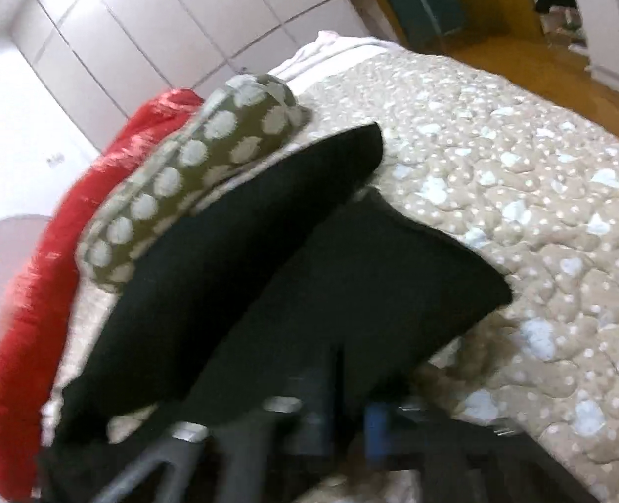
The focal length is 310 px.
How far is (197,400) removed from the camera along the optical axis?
0.153 m

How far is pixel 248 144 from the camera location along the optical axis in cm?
34.9

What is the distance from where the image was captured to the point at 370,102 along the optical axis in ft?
1.034

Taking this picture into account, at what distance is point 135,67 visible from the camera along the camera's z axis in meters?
1.587

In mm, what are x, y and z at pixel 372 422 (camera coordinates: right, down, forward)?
(16, 47, 73)

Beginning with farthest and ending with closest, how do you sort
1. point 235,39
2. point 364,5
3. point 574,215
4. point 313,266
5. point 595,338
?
point 364,5, point 235,39, point 313,266, point 574,215, point 595,338

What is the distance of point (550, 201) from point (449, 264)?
0.069 metres

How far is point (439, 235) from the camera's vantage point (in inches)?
5.25

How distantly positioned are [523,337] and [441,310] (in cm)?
3.7

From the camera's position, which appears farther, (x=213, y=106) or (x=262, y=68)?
(x=262, y=68)

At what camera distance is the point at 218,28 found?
1.503 metres

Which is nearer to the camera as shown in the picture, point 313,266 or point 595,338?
point 595,338

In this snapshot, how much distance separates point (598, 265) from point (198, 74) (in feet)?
7.208

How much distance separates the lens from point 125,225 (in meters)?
0.362

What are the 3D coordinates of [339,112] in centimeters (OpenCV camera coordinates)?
(3.3, -17.0, 34.4)

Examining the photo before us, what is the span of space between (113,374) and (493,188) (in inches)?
10.20

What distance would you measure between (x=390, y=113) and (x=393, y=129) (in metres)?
0.039

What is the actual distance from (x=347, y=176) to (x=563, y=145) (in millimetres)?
142

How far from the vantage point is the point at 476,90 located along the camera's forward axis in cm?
20.8

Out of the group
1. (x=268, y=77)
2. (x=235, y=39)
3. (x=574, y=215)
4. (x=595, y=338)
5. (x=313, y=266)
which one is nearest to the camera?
(x=595, y=338)

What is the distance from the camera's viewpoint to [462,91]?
214 mm

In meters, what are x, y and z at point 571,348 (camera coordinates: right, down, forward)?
(0.098, 0.036, 0.079)

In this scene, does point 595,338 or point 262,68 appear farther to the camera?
point 262,68
